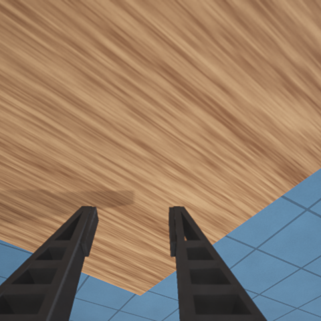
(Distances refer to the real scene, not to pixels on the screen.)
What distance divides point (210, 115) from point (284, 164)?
4.1 cm

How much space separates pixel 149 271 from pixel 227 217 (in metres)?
0.064

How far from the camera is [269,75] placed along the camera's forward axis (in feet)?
0.268

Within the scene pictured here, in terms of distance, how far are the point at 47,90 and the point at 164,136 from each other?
4.7 cm

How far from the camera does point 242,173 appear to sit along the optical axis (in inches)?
4.14

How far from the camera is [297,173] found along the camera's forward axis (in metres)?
0.105

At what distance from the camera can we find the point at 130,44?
0.077 metres

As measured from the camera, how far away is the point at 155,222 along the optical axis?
123 mm

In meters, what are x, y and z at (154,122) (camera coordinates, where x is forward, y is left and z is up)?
(0.092, 0.002, 0.015)

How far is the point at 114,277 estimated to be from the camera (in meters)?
0.151

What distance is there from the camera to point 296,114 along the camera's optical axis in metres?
0.090

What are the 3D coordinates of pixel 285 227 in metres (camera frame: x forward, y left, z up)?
(0.128, -0.067, -0.036)

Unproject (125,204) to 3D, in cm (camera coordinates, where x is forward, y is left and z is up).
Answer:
(11.6, 1.7, -2.2)

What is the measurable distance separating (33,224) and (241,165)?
11.1 cm

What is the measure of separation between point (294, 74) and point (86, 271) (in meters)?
0.152

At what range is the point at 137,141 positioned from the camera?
3.79 inches

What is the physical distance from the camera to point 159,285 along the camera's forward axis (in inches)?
6.34
